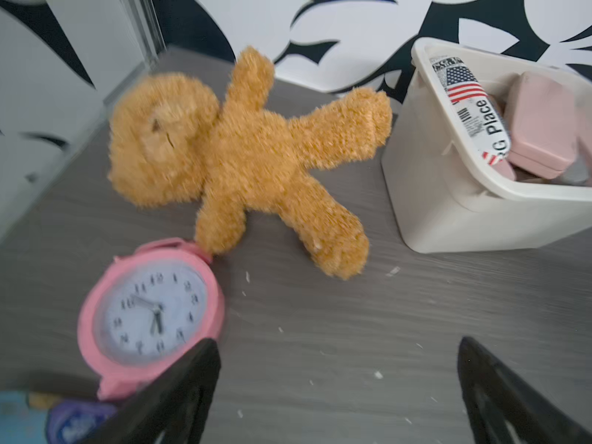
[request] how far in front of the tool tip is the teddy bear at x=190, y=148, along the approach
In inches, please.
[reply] 7.3 in.
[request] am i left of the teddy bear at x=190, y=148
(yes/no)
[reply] No.
